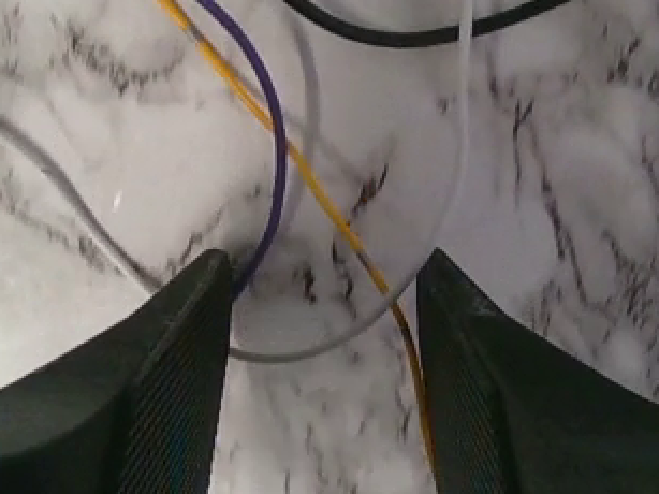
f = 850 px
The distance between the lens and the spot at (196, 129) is 14.2 cm.
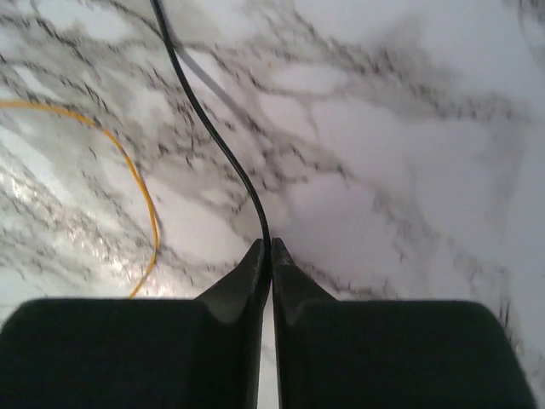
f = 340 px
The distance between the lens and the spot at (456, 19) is 13.2 cm.
